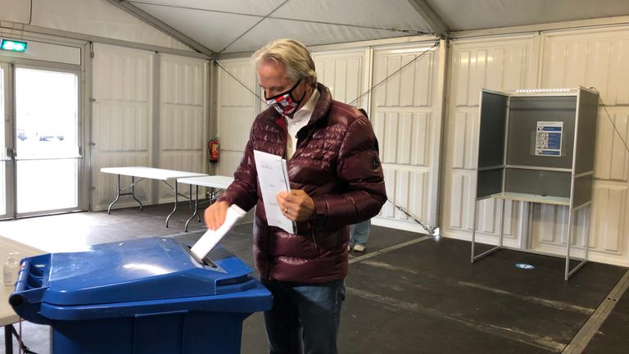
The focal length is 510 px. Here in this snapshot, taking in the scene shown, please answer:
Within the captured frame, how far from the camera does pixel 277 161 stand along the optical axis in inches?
53.0

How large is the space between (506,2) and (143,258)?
5.24 metres

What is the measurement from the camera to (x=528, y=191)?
578cm

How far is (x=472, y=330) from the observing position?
347 centimetres

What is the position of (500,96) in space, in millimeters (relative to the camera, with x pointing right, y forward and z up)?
(2045, 5570, 889)

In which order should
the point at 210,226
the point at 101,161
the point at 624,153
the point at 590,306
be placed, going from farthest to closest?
the point at 101,161 → the point at 624,153 → the point at 590,306 → the point at 210,226

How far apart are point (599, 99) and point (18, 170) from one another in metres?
7.20

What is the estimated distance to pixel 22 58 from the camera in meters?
6.66

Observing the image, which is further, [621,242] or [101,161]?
[101,161]

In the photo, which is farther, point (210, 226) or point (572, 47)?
point (572, 47)

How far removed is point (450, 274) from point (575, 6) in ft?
10.0

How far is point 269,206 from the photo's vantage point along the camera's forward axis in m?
1.48

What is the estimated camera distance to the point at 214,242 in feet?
4.79

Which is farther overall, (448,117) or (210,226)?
(448,117)

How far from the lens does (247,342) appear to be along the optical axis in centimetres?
320

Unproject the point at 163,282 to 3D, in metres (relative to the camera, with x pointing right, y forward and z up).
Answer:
(-0.39, 1.30, -0.27)

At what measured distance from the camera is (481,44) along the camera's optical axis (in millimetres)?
6098

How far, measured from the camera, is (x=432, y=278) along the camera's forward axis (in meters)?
4.67

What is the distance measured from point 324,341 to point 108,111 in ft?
23.4

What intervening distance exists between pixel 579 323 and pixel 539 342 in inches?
22.1

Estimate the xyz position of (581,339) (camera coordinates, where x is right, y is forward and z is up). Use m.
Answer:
(1.77, 3.35, -1.08)

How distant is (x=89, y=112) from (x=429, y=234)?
522 centimetres

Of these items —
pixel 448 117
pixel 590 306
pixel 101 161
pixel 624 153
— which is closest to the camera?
pixel 590 306
